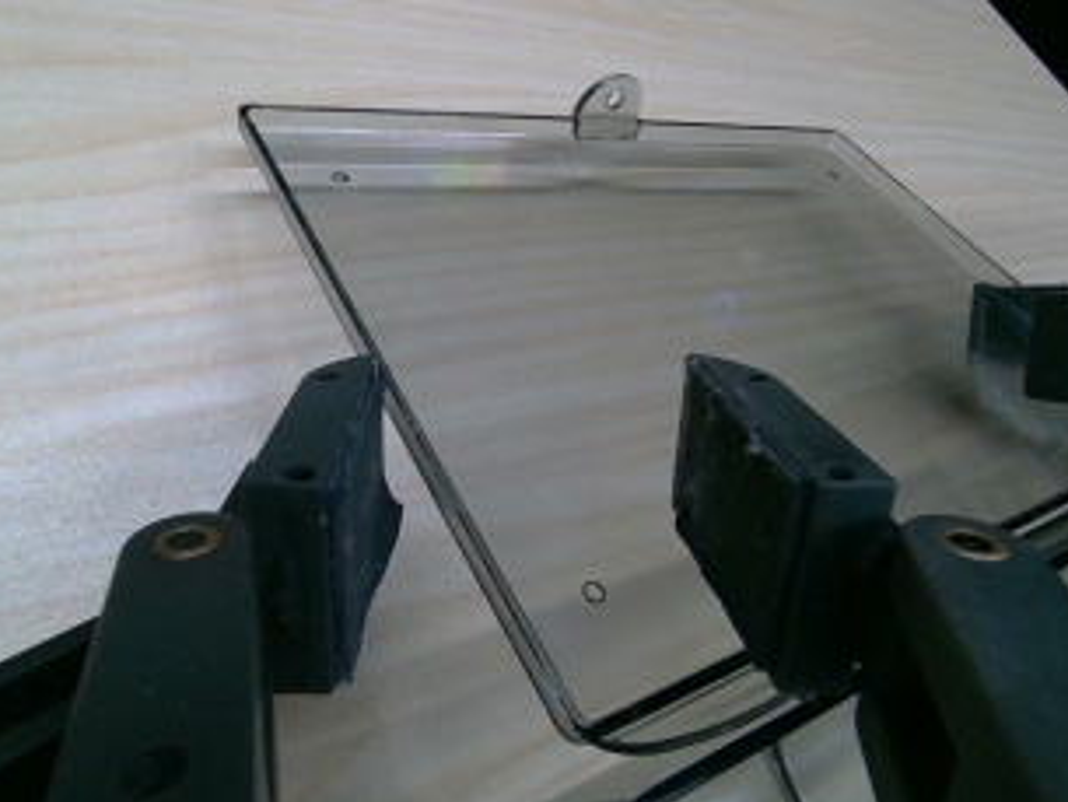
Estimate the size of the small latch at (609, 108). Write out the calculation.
True size: about 1.5 cm
Edges: (609, 78), (609, 138)
Apparent size = 138 - 78 = 60 px
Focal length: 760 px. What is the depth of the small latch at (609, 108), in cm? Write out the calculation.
Depth = focal length * true size / apparent size = 760 * 1.5 / 60 = 19.0 cm
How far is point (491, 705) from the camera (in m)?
0.122
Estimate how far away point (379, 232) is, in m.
0.161
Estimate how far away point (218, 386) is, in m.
0.129
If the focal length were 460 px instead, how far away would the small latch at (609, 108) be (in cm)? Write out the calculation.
Depth = focal length * true size / apparent size = 460 * 1.5 / 60 = 11.5 cm
